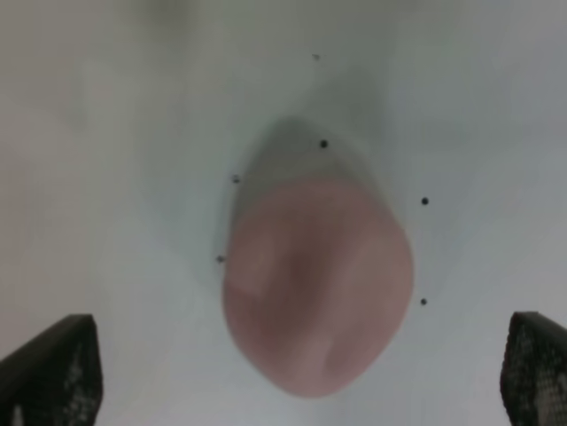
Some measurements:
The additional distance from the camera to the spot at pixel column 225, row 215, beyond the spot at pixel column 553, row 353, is 94mm.
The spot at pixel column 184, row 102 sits 184mm from the camera.
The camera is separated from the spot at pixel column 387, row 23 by 175mm.
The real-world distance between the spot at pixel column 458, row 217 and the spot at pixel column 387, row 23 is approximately 71mm.
